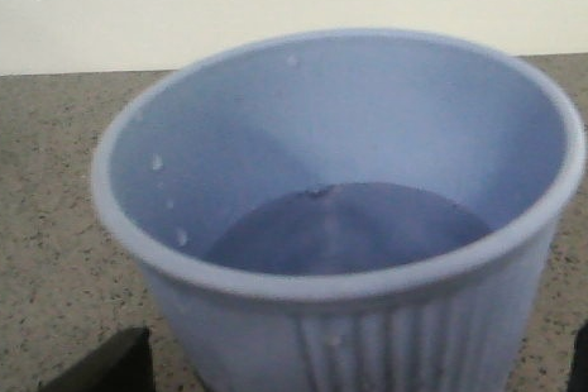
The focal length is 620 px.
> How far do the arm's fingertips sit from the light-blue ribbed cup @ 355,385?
3.1 cm
